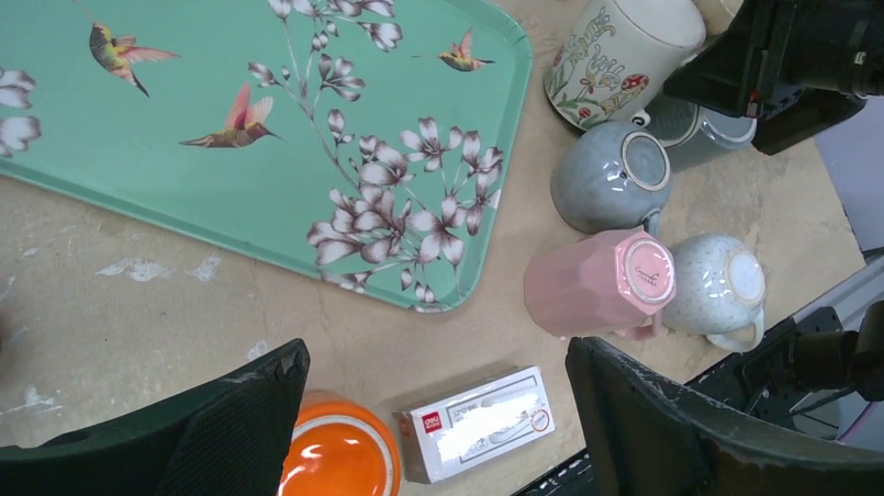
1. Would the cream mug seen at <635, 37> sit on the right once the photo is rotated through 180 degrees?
No.
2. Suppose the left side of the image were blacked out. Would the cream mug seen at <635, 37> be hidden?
No.
